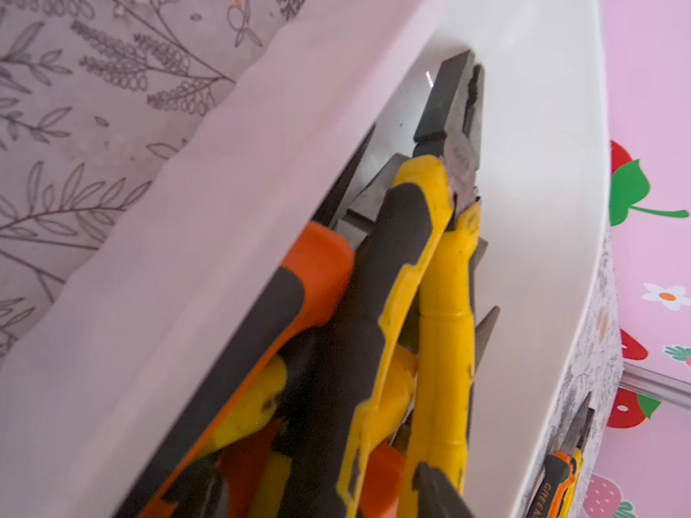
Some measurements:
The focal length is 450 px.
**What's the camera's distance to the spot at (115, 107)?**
4.0 inches.

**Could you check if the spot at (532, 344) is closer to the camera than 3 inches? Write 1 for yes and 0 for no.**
0

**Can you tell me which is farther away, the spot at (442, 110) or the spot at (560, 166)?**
The spot at (560, 166).

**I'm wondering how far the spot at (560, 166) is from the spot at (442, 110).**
3.1 inches.

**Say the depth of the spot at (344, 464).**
4.0 inches.

